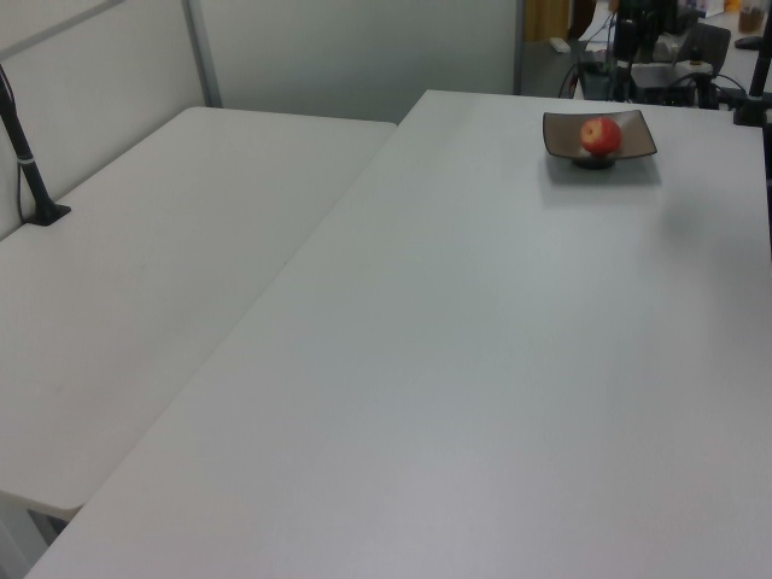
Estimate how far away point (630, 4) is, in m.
1.173
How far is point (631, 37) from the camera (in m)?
1.164
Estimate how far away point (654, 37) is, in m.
1.251
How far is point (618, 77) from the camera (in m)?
1.228
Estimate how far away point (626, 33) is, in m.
1.166
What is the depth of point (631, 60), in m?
1.201
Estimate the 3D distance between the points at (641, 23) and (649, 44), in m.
0.101
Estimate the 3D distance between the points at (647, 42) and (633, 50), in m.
0.095
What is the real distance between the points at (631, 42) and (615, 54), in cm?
3.0
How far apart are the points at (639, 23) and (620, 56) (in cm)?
5.6
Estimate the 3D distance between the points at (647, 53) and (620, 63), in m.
0.101
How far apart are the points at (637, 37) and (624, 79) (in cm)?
6.6
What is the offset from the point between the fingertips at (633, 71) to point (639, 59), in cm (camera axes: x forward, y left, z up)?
2.7, -2.0, 2.9
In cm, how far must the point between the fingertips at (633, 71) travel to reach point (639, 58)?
4.5
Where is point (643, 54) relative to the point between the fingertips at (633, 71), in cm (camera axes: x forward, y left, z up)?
1.9, -2.3, 3.5
